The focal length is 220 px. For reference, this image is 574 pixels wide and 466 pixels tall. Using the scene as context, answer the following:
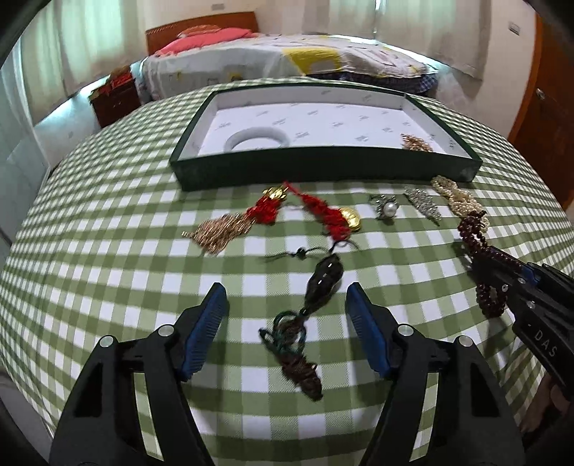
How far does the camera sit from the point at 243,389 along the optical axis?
94mm

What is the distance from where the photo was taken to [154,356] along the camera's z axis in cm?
5.7

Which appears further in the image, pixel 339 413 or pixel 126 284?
pixel 126 284

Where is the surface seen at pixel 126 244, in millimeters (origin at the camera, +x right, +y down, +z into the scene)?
(-137, 11, 152)

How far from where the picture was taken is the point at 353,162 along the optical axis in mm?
176

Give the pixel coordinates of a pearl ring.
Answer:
(387, 210)

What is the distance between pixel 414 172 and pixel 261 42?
91.8 cm

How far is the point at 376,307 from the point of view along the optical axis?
0.090 meters

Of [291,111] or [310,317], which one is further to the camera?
[291,111]

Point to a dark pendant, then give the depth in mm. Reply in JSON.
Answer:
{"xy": [325, 278], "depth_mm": 123}

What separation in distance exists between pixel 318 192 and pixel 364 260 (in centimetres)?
7.2

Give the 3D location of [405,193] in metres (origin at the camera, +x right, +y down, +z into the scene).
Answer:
(0.110, -0.035, 0.184)

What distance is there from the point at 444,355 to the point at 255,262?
4.74 inches

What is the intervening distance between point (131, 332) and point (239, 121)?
27.5 cm

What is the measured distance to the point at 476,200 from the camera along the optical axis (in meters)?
0.183

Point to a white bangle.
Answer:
(257, 138)

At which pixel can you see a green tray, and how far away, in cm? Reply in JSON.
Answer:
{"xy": [323, 169], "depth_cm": 18.1}

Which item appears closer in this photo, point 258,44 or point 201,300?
point 201,300

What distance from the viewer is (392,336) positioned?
0.072 metres

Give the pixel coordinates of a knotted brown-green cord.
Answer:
(294,355)

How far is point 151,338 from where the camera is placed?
0.065 meters

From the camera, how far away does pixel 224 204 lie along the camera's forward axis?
0.177m

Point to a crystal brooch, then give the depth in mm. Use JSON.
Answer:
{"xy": [423, 203], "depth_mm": 174}
